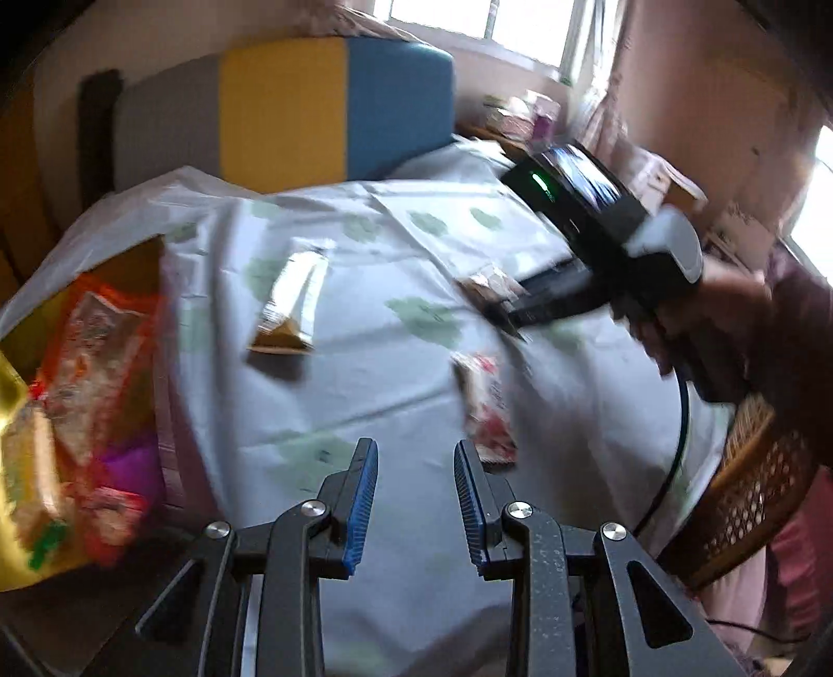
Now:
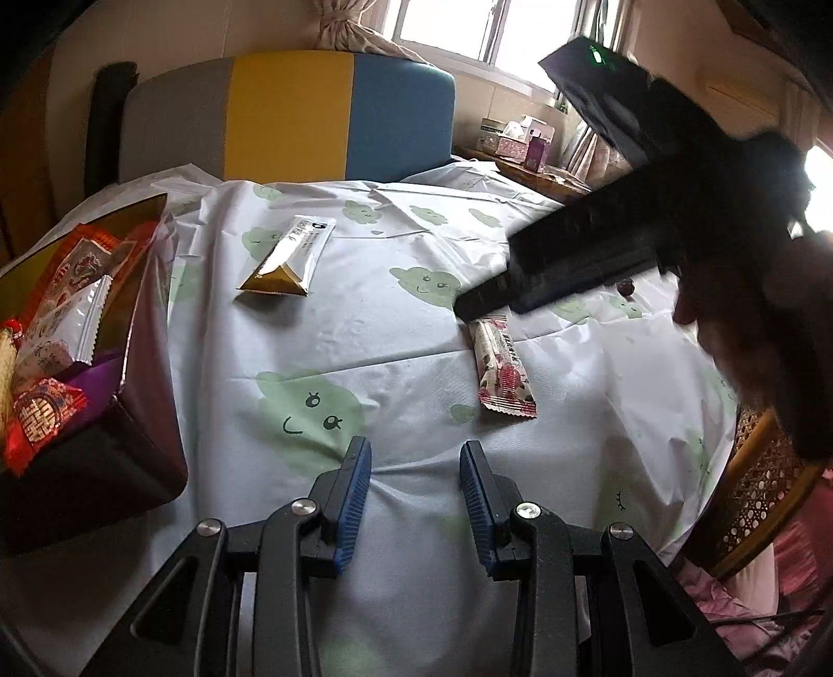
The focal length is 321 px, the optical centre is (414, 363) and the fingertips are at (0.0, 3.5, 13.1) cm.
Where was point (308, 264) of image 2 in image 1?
[309, 308]
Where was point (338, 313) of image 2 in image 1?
[341, 361]
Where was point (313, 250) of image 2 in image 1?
[314, 288]
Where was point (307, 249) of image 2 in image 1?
[308, 289]
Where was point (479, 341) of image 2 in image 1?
[469, 389]
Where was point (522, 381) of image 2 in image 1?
[505, 429]
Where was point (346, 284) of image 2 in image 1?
[348, 325]
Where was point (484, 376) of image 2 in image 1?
[471, 427]
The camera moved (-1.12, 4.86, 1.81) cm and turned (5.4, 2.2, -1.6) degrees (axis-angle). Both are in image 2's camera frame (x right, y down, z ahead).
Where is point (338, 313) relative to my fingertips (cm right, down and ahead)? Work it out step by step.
In image 1: (341, 361)
Lens distortion: small
Without the rotation = (341, 361) rotated by (-5.4, -2.2, 1.6) degrees = (327, 389)
Shift in y = 389 - 313 = 76 px
Pixels from centre = 389 - 363 = 26 px
Depth = (focal length * move down - pixels from centre * move ahead) / shift = (321 * 4.86 - 26 * 1.81) / 76 = (1560.06 - 47.06) / 76 = 1513 / 76 = 19.9 cm
Right of the camera = (x - centre x) * depth / focal length = (338 - 414) * 19.9 / 321 = -4.7 cm
Down from the camera = (y - centre y) * depth / focal length = (313 - 363) * 19.9 / 321 = -3.1 cm
Offset = (right, down, depth) - fingertips = (-4.7, -3.1, 19.9) - (0.0, 3.5, 13.1) = (-4.7, -6.6, 6.8) cm
If I closed now, would that point be between the fingertips? no
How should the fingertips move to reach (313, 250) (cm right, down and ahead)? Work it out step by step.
In image 1: (314, 288)
Lens distortion: too large to triangulate
Depth by eye ~ 23.1 cm
Right of the camera ~ -7.8 cm
Down from the camera ~ -8.8 cm
Offset = (right, down, depth) - fingertips = (-7.8, -8.8, 23.1) - (0.0, 3.5, 13.1) = (-7.8, -12.3, 10.0) cm
If I closed now, would that point be between the fingertips? no
